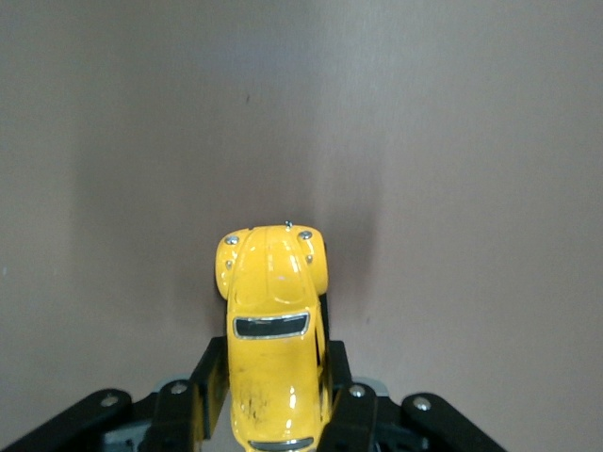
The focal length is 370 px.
Question: Give the pixel coordinates of the car.
Answer: (274, 330)

